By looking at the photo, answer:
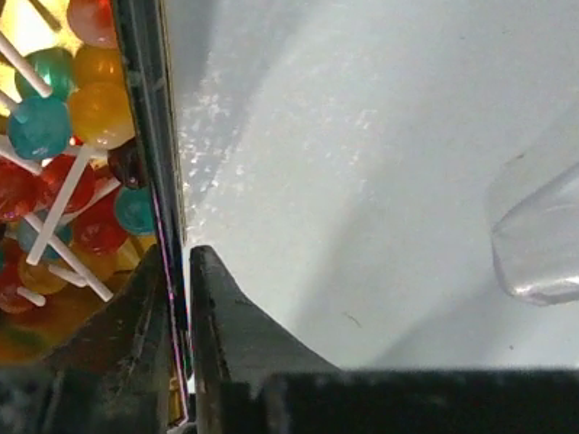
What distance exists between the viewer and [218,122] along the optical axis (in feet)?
0.491

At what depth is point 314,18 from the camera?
0.427 ft

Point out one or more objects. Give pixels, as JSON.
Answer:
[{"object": "gold tin", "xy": [134, 52]}]

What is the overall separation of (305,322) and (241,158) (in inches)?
3.86

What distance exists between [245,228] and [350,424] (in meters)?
0.149

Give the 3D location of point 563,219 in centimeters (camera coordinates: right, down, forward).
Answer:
(7.7, 0.0, 19.4)

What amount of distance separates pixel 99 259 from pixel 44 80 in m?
0.053

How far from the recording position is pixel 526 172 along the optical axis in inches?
7.27

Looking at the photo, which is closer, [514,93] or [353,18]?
[353,18]

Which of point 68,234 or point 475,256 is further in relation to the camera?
point 475,256

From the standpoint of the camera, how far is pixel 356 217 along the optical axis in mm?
190

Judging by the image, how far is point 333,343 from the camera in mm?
257

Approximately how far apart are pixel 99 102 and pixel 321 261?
10.7cm

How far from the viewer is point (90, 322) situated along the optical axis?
9.5 centimetres

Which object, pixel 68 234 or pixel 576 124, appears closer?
pixel 68 234

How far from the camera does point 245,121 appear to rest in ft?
0.496

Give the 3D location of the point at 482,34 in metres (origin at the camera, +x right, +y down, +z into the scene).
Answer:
(0.041, -0.040, 0.142)

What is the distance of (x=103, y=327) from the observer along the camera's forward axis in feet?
0.306
